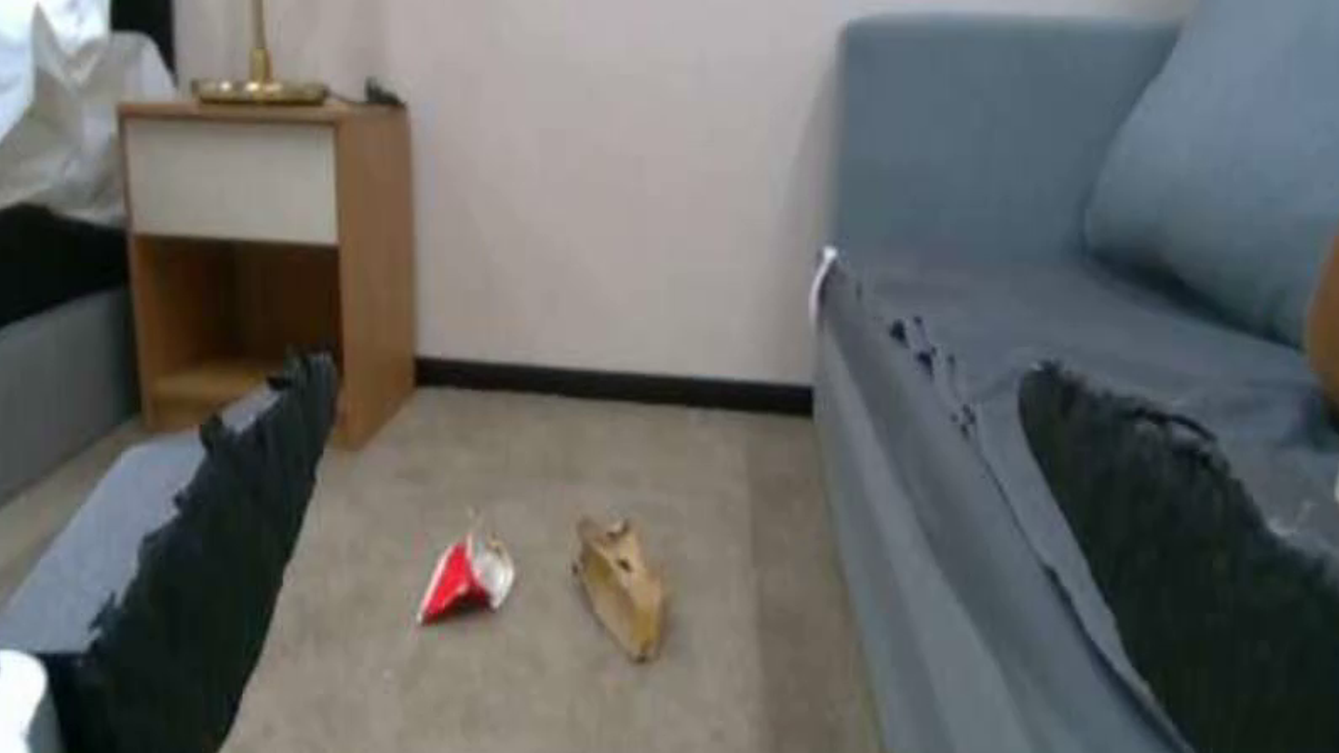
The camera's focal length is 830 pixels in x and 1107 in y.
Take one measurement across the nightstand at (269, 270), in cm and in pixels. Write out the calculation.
Real span ≈ 49.9 cm
Edges: (131, 276), (415, 265)
Span in pixels = √((415 − 131)² + (276 − 265)²) = 284 px
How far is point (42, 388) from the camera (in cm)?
129.6
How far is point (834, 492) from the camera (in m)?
1.154
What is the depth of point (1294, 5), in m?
0.965
